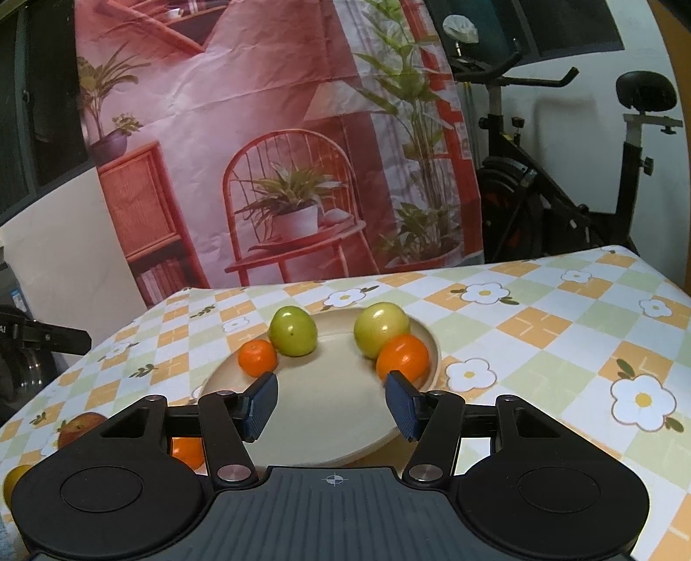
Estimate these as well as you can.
Comparing how far the surface at (70, 158) and the surface at (484, 361) are from the camera, the farther is the surface at (70, 158).
Between the surface at (510, 89) and the surface at (131, 151), the one more in the foreground is the surface at (131, 151).
From the camera's viewpoint, the closer of the surface at (258, 120) and the surface at (474, 142) is the surface at (258, 120).
The distance from the surface at (321, 207) to the surface at (131, 151) is 24 in.
The distance from the camera to the surface at (321, 207) is 39 in.
